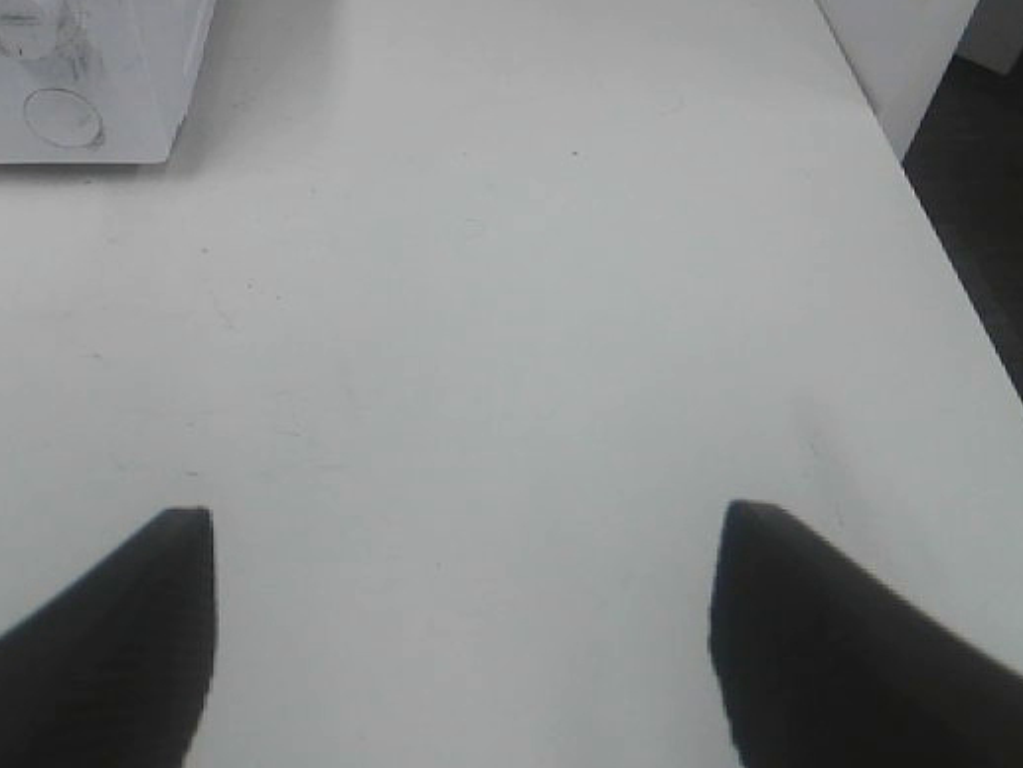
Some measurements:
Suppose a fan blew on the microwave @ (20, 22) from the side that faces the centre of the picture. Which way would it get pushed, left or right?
left
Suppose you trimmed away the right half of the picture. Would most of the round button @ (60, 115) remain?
yes
